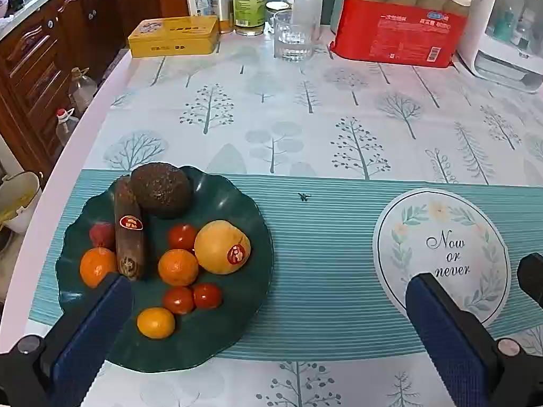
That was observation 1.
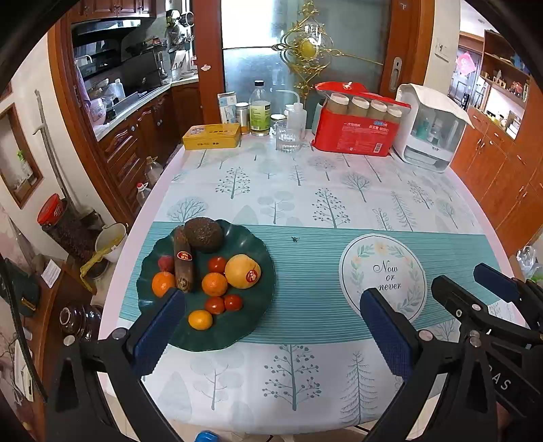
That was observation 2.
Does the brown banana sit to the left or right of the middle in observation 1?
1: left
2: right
1
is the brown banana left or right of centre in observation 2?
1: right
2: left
2
